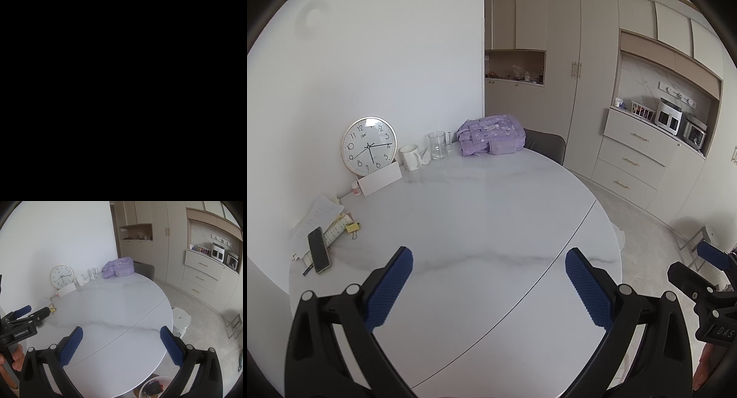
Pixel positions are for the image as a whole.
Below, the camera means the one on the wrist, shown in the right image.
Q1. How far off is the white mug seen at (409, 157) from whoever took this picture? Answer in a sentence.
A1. The z-distance from the camera to the white mug seen at (409, 157) is 76 cm.

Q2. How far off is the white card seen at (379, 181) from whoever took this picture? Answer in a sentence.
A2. The z-distance from the camera to the white card seen at (379, 181) is 69 cm.

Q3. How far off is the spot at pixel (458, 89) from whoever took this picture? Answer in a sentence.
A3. The z-distance from the camera to the spot at pixel (458, 89) is 88 cm.

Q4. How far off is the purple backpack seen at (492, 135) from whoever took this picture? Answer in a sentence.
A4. The z-distance from the camera to the purple backpack seen at (492, 135) is 88 cm.

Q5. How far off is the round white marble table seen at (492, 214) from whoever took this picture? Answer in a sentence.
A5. The z-distance from the camera to the round white marble table seen at (492, 214) is 60 cm.

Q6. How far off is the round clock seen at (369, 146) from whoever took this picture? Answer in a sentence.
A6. The z-distance from the camera to the round clock seen at (369, 146) is 65 cm.

